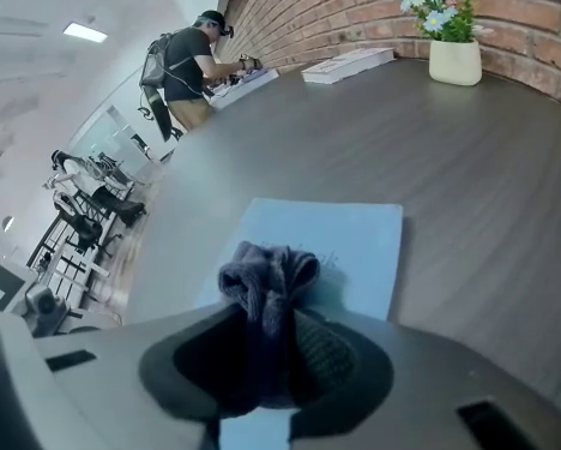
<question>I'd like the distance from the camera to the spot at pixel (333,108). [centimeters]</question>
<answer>29.4 centimeters</answer>
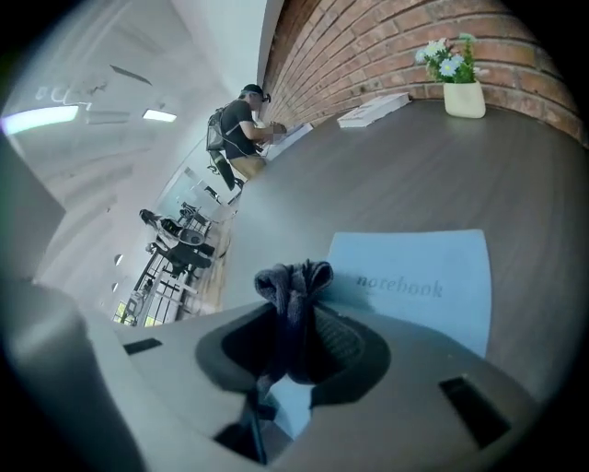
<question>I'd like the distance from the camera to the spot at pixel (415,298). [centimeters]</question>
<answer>8.0 centimeters</answer>
